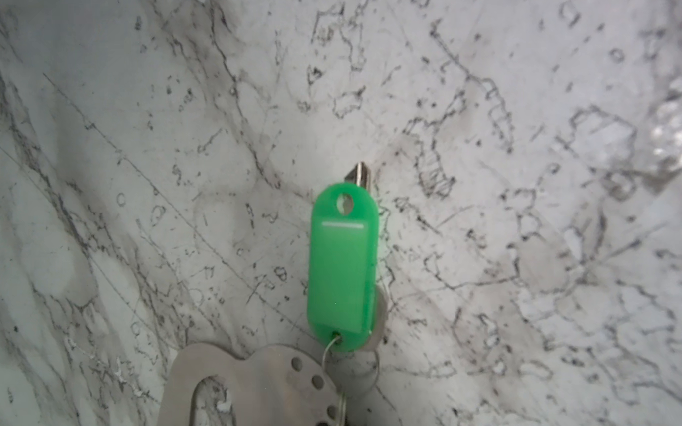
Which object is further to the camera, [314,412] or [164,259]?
[164,259]

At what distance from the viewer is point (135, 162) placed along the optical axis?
0.14m

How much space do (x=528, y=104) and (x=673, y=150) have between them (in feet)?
0.10

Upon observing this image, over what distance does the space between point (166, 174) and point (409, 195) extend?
0.10 meters

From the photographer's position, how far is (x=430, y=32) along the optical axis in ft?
0.32

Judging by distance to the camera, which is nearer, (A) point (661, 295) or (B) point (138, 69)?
(A) point (661, 295)

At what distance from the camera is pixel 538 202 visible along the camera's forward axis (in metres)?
0.09

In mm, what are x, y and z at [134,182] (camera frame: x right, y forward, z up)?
(-87, 141, 12)

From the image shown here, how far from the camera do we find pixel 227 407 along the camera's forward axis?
0.404 ft

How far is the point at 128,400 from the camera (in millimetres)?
145

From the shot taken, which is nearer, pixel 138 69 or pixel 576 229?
pixel 576 229

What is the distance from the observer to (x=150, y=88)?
136 mm

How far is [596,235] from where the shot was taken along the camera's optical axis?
8.2cm

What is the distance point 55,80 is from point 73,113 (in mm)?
19

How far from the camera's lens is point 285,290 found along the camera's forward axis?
11.4 cm

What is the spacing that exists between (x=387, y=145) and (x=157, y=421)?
14.7 centimetres

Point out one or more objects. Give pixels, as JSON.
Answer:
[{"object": "keyring", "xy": [343, 279]}]

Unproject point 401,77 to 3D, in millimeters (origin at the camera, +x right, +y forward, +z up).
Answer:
(17, 100, 35)
